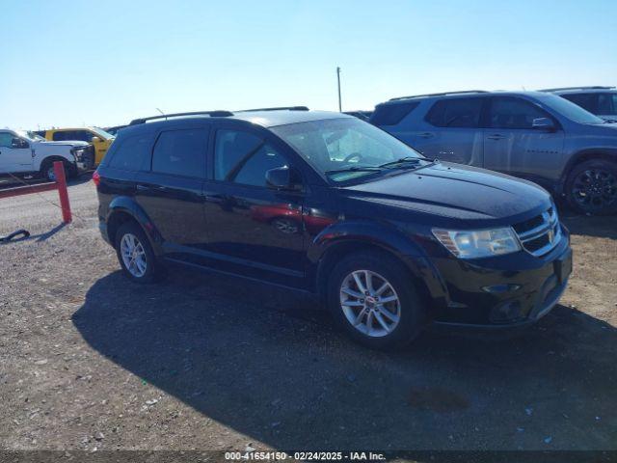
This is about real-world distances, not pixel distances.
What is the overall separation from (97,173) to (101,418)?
3.52 metres

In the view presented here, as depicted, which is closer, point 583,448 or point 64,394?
point 583,448

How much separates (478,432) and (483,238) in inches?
46.5

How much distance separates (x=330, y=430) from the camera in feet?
9.73

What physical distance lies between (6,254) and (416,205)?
647 cm

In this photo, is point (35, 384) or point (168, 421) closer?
point (168, 421)

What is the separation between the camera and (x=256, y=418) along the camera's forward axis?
315 centimetres

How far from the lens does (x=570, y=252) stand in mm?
3912

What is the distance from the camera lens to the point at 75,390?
3.63 meters

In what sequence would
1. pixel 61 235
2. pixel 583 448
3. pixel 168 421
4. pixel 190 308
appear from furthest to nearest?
1. pixel 61 235
2. pixel 190 308
3. pixel 168 421
4. pixel 583 448

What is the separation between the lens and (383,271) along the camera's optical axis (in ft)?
11.7

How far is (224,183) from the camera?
14.9 feet

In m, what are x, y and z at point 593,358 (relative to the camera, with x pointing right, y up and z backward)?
(1.95, -0.87, -3.54)

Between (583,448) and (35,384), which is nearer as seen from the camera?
(583,448)

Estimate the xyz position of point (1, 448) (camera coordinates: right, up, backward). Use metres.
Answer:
(-1.81, -1.28, -3.05)

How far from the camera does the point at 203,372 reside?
12.2 feet

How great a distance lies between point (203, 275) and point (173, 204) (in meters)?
0.75

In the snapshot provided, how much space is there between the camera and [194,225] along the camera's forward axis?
4863 mm

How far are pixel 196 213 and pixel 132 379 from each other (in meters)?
1.66

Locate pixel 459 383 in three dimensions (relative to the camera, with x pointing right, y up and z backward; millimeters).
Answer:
(986, -992, -3373)

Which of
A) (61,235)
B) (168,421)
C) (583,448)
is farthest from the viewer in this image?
(61,235)

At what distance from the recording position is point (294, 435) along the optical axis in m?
2.96

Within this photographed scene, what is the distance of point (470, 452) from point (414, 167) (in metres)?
2.52
